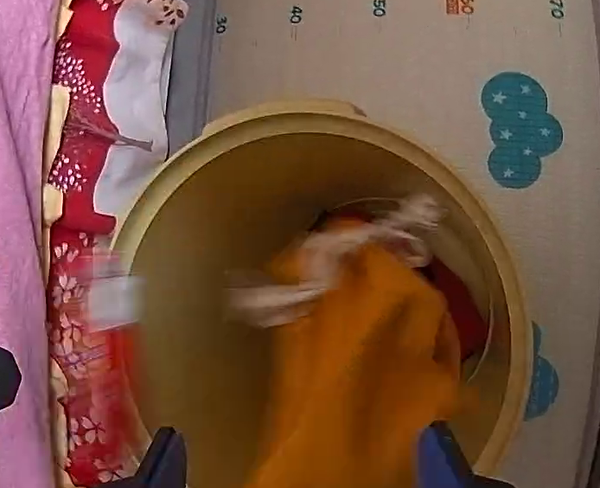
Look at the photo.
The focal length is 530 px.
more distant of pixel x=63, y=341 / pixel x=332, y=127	pixel x=63, y=341
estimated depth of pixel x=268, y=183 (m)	0.42
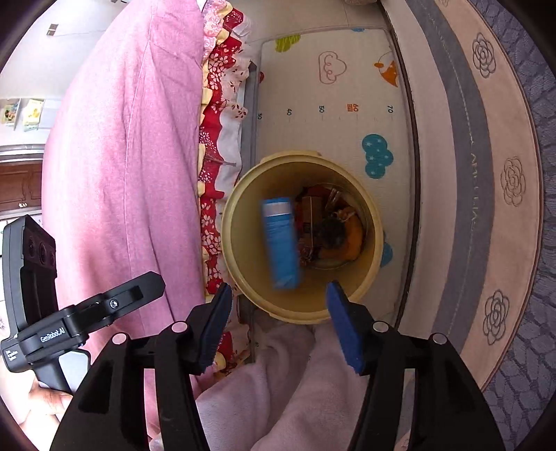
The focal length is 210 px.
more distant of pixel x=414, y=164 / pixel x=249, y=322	pixel x=249, y=322
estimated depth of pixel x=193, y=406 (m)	0.05
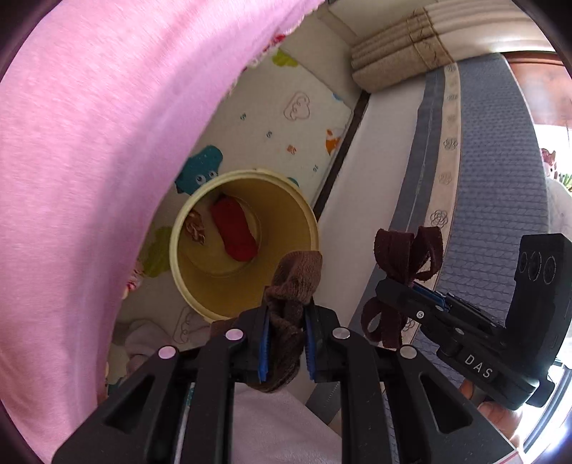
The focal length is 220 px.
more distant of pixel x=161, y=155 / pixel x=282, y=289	pixel x=161, y=155
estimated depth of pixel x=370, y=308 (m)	0.16
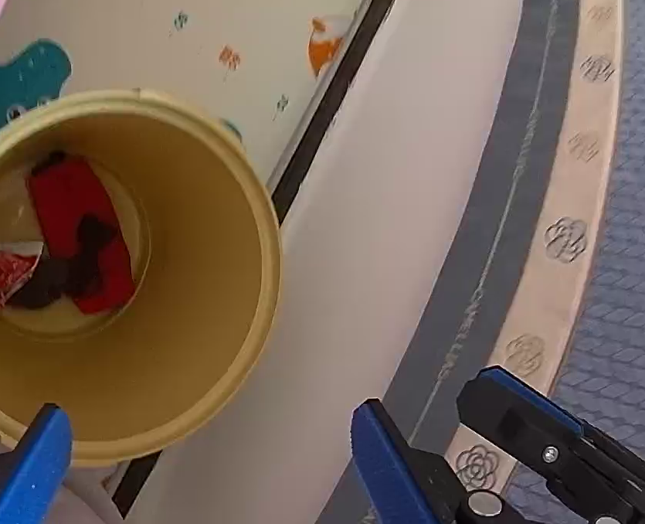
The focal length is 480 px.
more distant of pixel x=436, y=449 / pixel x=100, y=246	pixel x=100, y=246
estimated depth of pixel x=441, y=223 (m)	0.49
